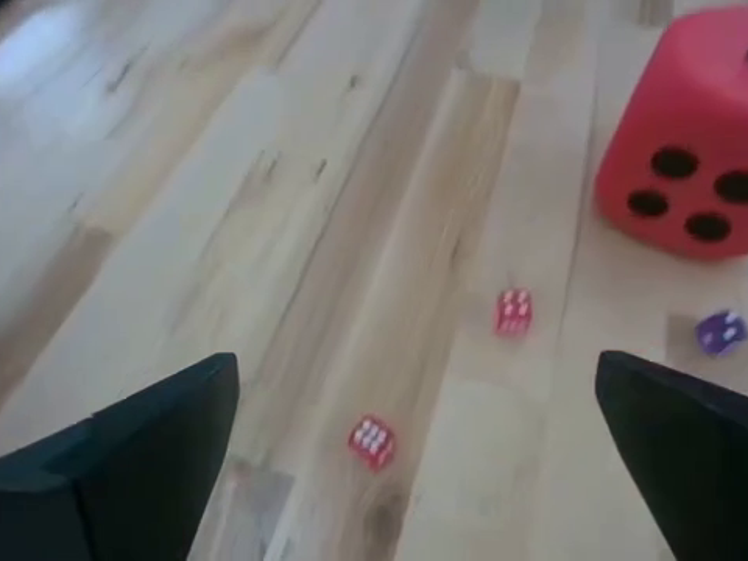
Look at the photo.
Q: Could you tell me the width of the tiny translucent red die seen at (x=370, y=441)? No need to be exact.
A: Approx. 18mm.
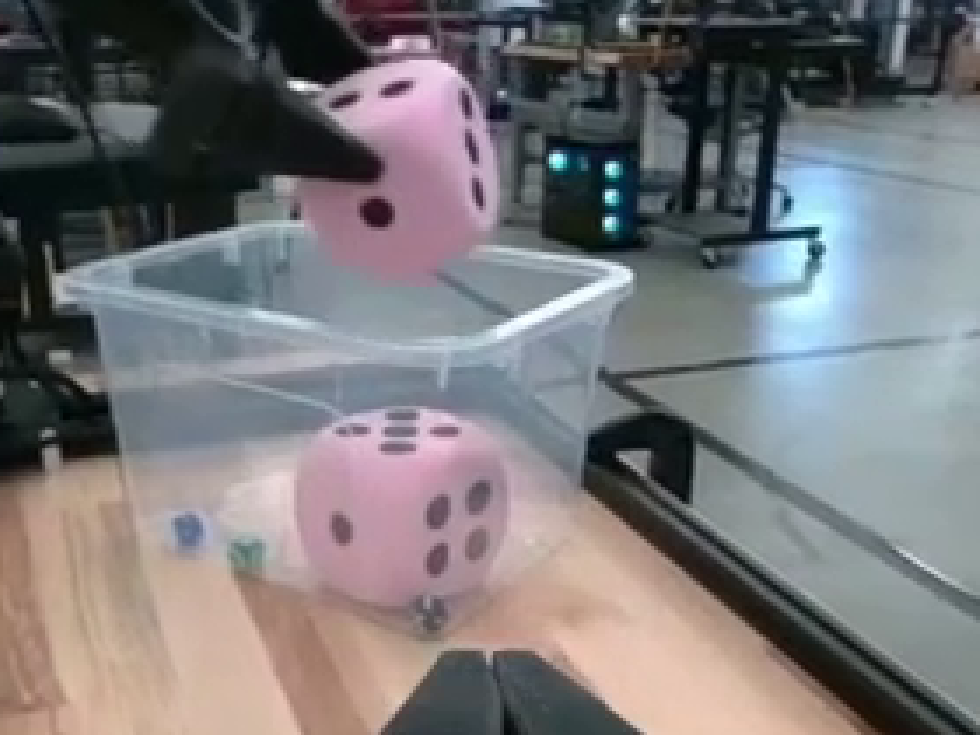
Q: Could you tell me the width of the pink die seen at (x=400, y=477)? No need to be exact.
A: Approx. 102mm.
